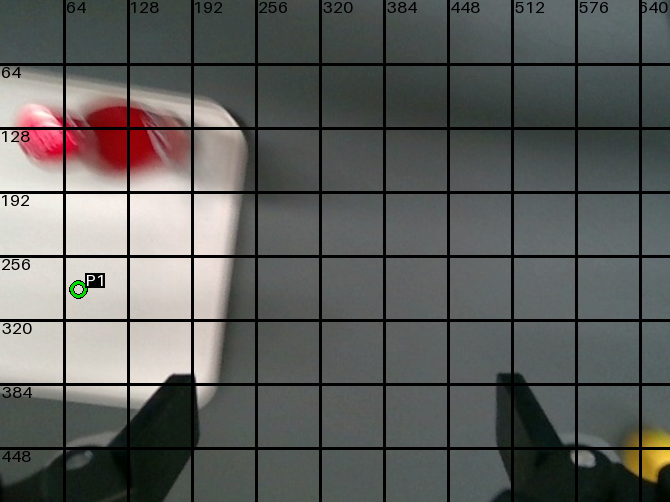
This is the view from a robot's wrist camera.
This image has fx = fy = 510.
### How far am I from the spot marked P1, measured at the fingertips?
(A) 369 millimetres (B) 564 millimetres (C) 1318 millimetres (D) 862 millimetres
A

